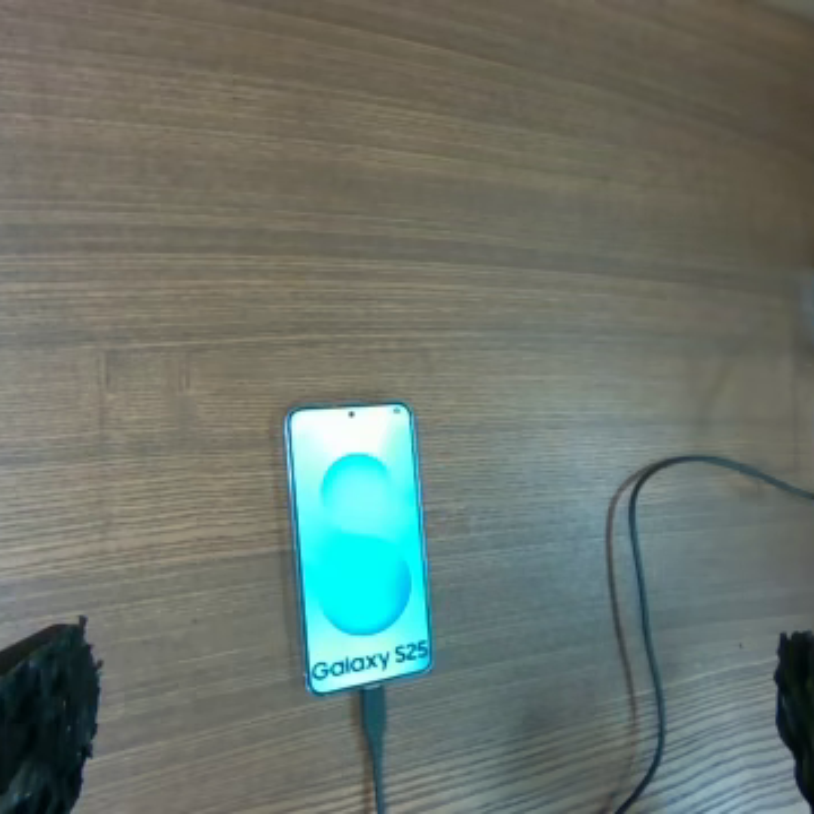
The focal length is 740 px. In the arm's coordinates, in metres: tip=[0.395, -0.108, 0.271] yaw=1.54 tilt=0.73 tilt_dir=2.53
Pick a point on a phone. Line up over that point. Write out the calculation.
Phone: at (351, 453)
Spot straight below the gripper: (183, 552)
Error right in the image ≈ 0.080 m
Error up in the image ≈ 0.052 m
Image right, in the arm's axes = (cos(yaw), sin(yaw)) = (cos(1.54), sin(1.54)) = (0.031, 1.000)
Image up, in the arm's axes = (-sin(yaw), cos(yaw)) = (-1.000, 0.031)
Move = error right * image right + error up * image up = 0.080 * (0.031, 1.000) + 0.052 * (-1.000, 0.031) = (-0.050, 0.082) m
Target = tip + move = (0.395, -0.108) + (-0.050, 0.082) = (0.345, -0.026) m
Length of the move = sqrt((-0.050)^2 + 0.082^2) = 0.096 m
Lined up already (within 0.02 m)? 0.096 >= 0.02, so no
